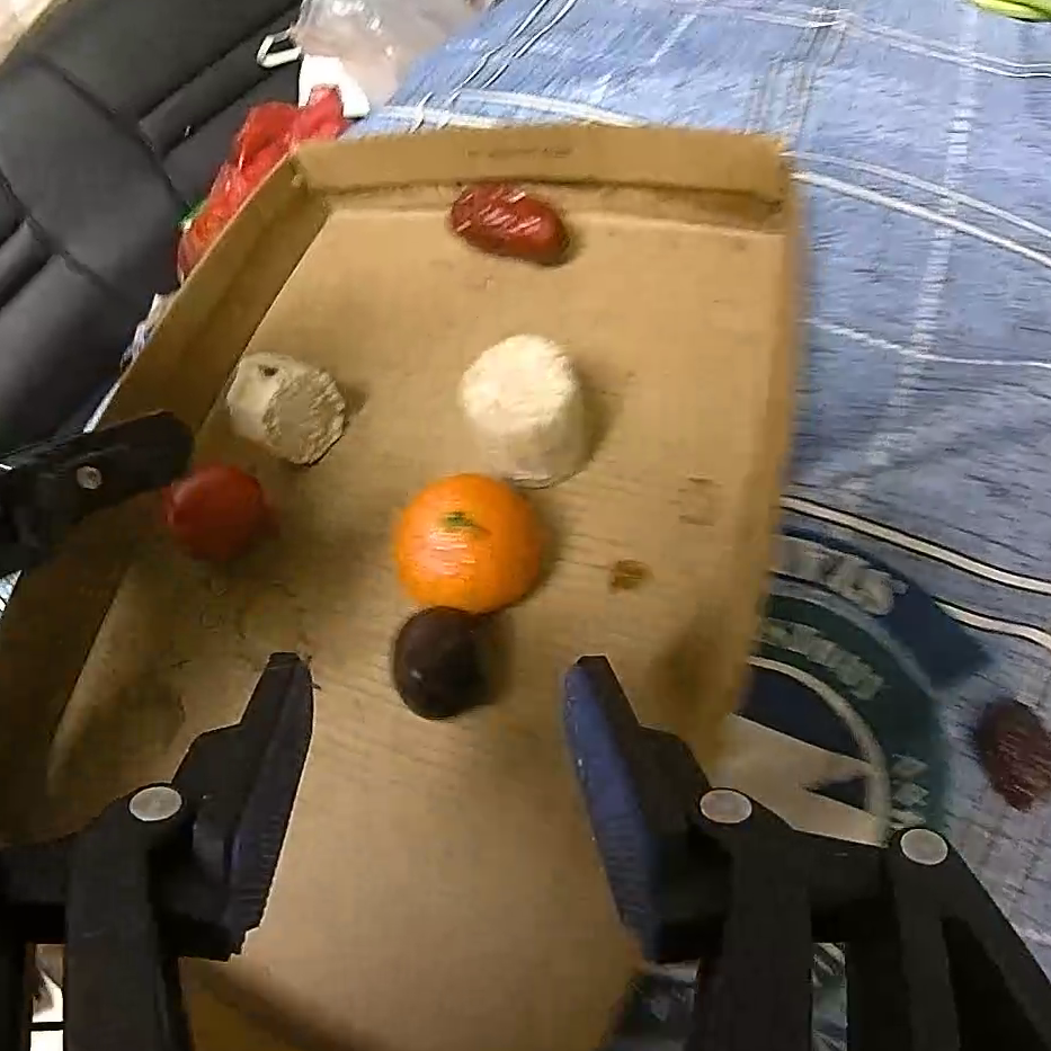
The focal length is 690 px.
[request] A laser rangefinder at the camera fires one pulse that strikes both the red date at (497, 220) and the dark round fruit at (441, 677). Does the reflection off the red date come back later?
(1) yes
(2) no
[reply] 1
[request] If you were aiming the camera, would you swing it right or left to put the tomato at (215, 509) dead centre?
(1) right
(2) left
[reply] 2
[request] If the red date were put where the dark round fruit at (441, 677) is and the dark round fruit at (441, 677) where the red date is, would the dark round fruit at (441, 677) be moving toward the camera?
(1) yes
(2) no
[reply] 2
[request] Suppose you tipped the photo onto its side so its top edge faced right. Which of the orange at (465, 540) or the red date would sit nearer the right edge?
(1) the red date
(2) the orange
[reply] 1
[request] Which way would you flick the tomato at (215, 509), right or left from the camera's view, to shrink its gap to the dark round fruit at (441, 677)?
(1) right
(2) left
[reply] 1
